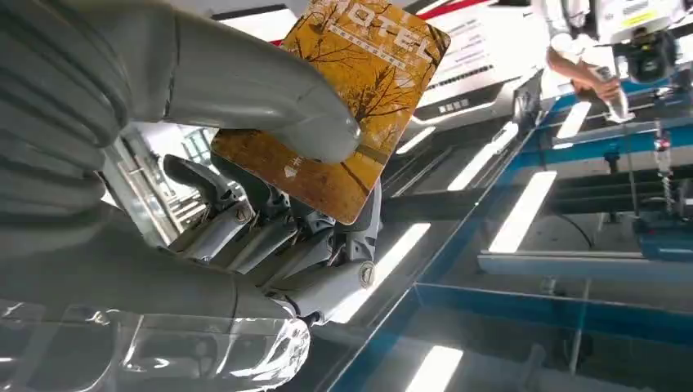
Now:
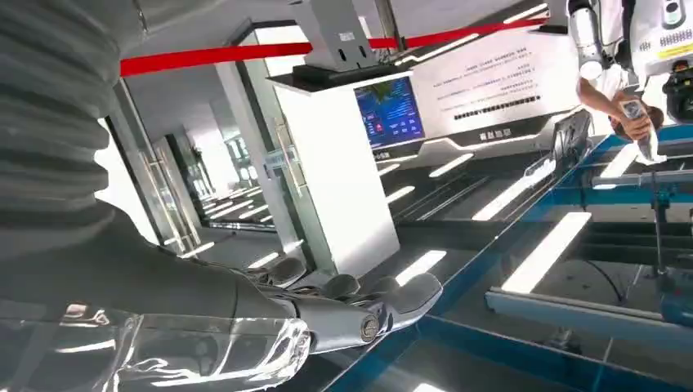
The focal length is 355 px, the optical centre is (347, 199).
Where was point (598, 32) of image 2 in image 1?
[565, 6]
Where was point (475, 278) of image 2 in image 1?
[461, 244]
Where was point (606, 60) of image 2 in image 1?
[574, 31]
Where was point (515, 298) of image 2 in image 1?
[505, 257]
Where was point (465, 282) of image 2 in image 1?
[454, 249]
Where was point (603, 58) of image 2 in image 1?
[571, 29]
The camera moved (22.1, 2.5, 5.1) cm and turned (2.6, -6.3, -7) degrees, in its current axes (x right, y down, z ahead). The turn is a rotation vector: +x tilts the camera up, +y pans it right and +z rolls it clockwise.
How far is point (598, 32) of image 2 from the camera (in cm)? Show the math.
Match in image 1: (565, 6)
Lens distortion: small
With the camera's turn undone = (565, 6) rotated by (-2.6, 6.3, 7) degrees = (640, 43)
Parallax in x = 640 - 598 = 42 px
Pixels from centre = 640 - 347 = 293 px
Depth = (focal length · move right - pixels from centre · move ahead) / parallax = (355 · 22.1 - 293 · 5.1) / 42 = (7845.5 - 1494.3) / 42 = 6351.2 / 42 = 151.2 cm
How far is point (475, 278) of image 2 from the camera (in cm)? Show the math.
Match in image 1: (461, 244)
Lens distortion: small
With the camera's turn undone = (461, 244) rotated by (-2.6, 6.3, 7) degrees = (499, 279)
Parallax in x = 499 - 475 = 24 px
Pixels from centre = 499 - 347 = 152 px
Depth = (focal length · move right - pixels from centre · move ahead) / parallax = (355 · 22.1 - 152 · 5.1) / 24 = (7845.5 - 775.2) / 24 = 7070.3 / 24 = 294.6 cm
